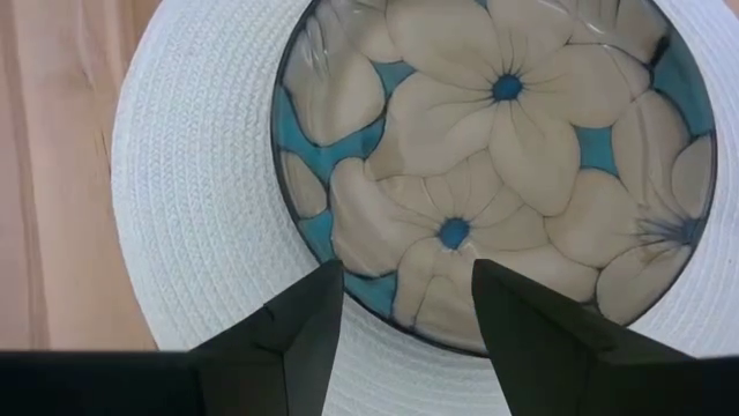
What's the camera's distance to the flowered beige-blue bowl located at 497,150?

The scene depth at the flowered beige-blue bowl located at 497,150 is 191 mm.

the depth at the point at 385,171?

From the lens, the point at 385,171 is about 189 mm away.

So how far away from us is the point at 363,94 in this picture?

The distance from the camera to the point at 363,94 comes out to 188 mm.

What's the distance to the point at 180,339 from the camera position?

In this image, the depth of the point at 180,339 is roughly 174 mm.

